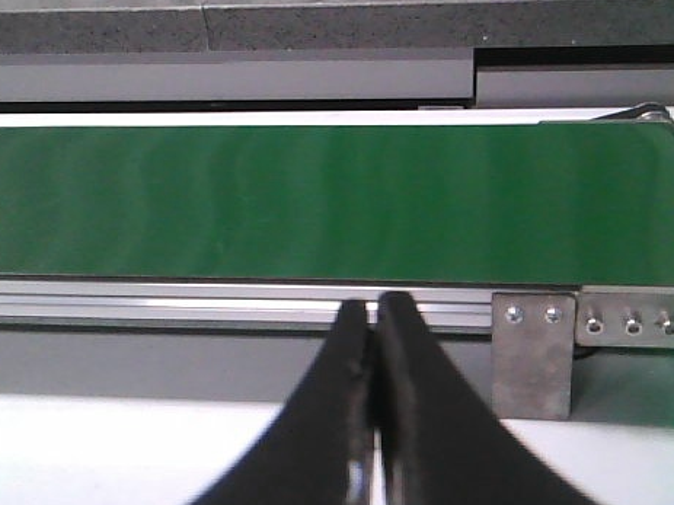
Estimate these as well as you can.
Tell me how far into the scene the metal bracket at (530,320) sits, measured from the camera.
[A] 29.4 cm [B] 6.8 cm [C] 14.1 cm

[A] 29.4 cm

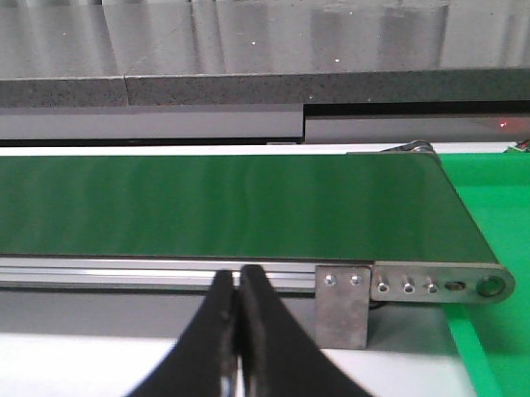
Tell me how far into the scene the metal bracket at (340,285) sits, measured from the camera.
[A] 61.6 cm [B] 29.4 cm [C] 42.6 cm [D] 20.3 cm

[B] 29.4 cm

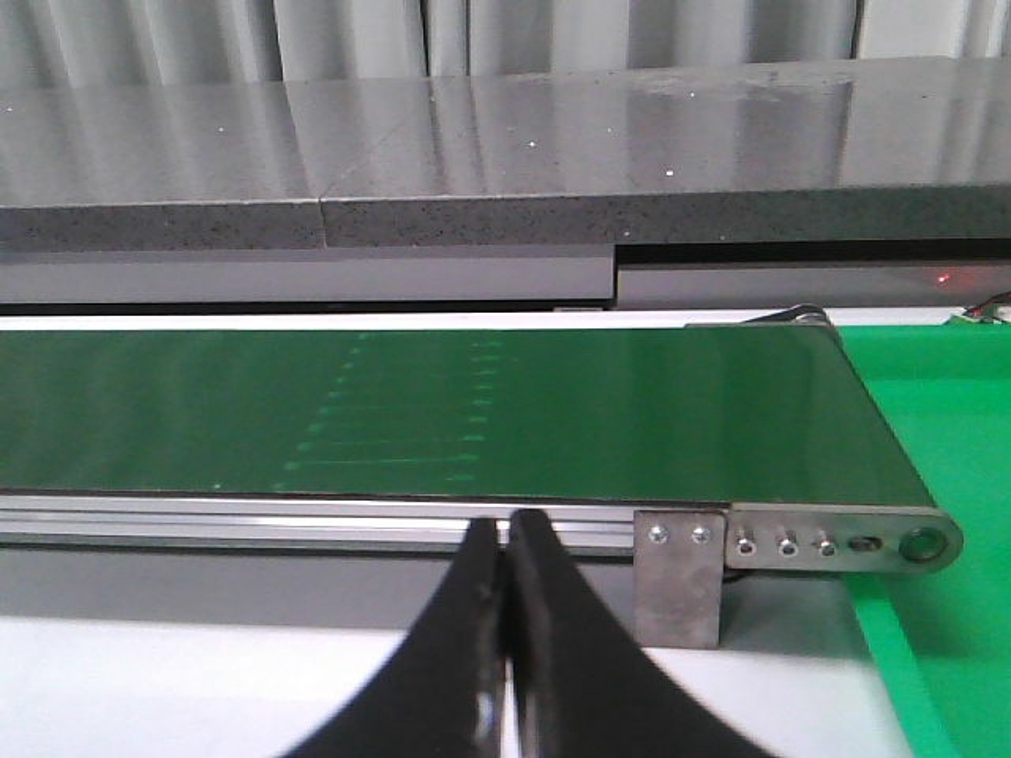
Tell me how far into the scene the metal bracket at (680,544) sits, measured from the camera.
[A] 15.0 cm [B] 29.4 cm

[B] 29.4 cm

